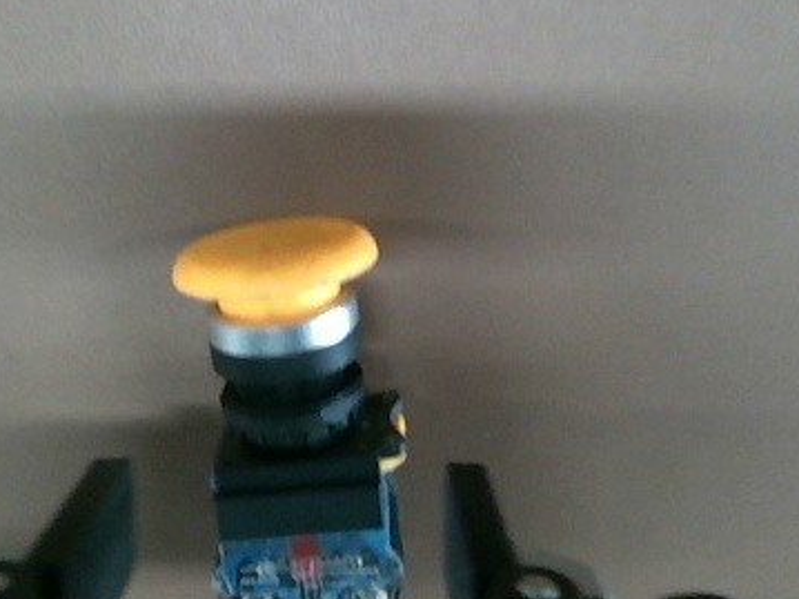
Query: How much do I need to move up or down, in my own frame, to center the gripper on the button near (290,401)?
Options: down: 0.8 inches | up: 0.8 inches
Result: up: 0.8 inches
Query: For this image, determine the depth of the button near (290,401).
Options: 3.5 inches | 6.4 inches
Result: 6.4 inches
